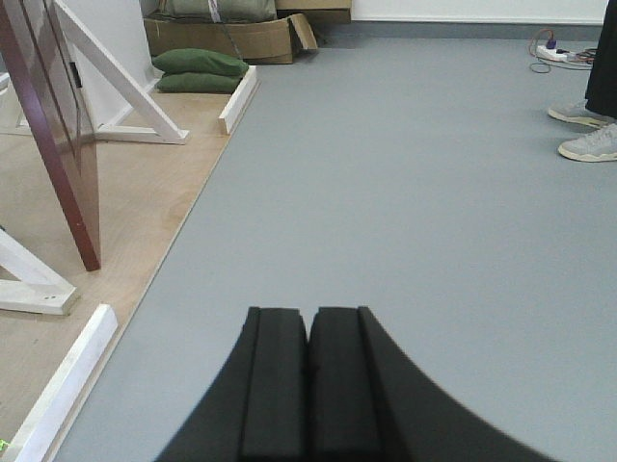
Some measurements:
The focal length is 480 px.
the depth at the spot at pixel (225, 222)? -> 163 centimeters from the camera.
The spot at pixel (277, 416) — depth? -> Maybe 10 centimeters.
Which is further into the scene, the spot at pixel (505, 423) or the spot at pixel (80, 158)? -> I think the spot at pixel (80, 158).
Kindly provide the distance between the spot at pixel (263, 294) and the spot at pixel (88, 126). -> approx 114 centimeters
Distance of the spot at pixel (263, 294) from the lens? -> The spot at pixel (263, 294) sits about 135 centimeters away.
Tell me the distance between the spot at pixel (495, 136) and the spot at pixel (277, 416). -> Straight line: 221 centimeters.
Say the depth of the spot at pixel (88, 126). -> I'd estimate 196 centimeters.
